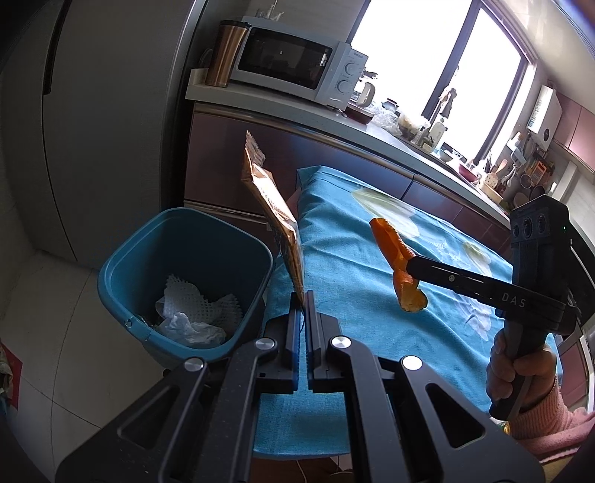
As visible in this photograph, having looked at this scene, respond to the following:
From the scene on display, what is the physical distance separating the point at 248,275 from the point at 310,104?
0.602 metres

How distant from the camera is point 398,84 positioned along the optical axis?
1.024 metres

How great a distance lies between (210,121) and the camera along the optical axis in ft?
1.715

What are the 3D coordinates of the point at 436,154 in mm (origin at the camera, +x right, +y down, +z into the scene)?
(874, -548, 1206)

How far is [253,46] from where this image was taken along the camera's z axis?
1.742 ft

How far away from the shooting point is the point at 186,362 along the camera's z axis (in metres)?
0.065

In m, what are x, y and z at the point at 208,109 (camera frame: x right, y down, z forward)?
(-0.240, -0.345, 0.500)

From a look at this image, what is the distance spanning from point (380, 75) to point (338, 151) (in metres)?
0.844

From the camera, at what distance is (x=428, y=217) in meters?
0.472

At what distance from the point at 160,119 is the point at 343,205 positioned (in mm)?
465

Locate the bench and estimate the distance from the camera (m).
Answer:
(372,334), 0.207 m

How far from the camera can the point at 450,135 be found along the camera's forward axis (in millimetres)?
1264

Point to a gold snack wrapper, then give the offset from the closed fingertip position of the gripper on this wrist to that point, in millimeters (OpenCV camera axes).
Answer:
(275, 215), offset (-11, -46, -25)

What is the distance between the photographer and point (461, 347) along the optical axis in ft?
0.732

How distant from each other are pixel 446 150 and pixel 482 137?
488 mm

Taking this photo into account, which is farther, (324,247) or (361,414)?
(324,247)

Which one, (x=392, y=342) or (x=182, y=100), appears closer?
(x=392, y=342)

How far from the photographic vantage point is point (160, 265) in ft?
1.063

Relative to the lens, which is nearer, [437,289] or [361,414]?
[361,414]
